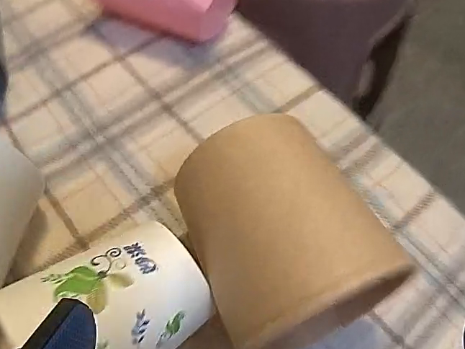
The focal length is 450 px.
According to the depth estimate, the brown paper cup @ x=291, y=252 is 15.6 centimetres from the camera.
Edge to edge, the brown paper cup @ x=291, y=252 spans 6.9 centimetres.
